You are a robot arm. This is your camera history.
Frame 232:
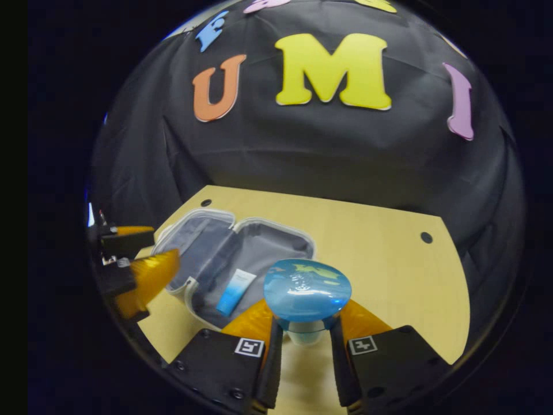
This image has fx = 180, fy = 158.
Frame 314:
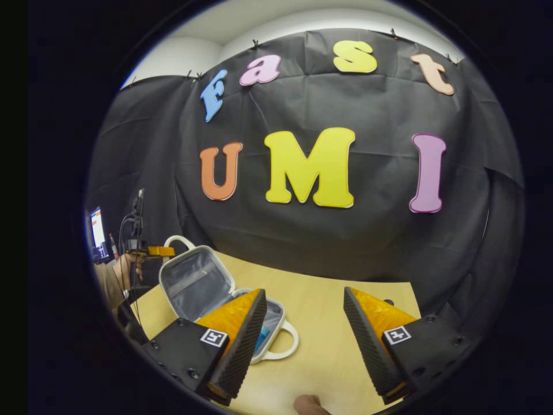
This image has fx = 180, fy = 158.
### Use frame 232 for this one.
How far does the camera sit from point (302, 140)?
Roughly 519 millimetres.

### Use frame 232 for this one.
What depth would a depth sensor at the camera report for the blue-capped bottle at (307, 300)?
Estimated at 77 millimetres.

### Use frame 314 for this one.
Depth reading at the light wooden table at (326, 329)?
Close to 393 millimetres.

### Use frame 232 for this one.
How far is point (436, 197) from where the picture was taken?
Estimated at 414 millimetres.

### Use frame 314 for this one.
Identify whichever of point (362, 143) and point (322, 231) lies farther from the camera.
Point (322, 231), it's more distant.

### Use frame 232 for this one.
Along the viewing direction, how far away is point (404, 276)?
Its depth is about 312 millimetres.

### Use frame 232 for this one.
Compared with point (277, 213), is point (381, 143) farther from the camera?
no

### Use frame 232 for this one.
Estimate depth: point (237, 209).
About 625 millimetres from the camera.

